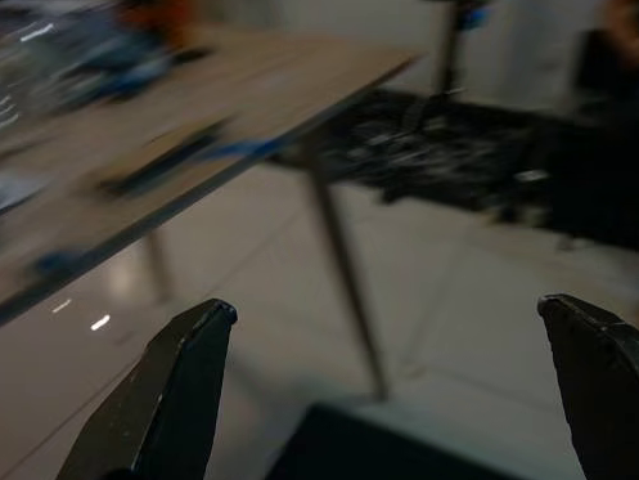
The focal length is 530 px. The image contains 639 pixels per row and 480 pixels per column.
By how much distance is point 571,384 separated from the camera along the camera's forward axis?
9.4 centimetres

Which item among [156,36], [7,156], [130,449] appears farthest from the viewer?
[156,36]

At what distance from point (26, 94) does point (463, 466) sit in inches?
34.39

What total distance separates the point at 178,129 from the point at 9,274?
0.233 meters

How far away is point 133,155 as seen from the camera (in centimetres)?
47.8

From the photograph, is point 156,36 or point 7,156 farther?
point 156,36

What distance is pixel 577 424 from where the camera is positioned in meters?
0.090

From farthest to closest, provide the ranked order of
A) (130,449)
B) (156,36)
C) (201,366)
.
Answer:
(156,36) → (201,366) → (130,449)

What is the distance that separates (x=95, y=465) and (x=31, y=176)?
460 millimetres

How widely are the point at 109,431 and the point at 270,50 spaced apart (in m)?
0.810

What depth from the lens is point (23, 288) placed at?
13.42 inches

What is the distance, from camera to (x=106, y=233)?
0.390 metres

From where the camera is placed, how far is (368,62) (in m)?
0.753

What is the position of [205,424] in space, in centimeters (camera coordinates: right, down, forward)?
(-1.9, 3.0, 8.7)

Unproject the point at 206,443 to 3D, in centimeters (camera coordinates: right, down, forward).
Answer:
(-1.9, 3.4, 9.0)

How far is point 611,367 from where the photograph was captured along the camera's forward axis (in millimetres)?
79

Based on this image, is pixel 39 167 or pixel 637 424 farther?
pixel 39 167

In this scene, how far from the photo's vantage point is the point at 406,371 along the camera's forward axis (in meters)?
1.135

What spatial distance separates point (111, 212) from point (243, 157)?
0.132m

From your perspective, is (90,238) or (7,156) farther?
(7,156)

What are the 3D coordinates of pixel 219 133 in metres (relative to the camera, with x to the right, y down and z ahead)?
(-0.100, -0.108, 0.535)

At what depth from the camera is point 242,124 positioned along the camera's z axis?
0.555 meters

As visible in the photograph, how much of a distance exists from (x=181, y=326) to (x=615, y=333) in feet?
0.244
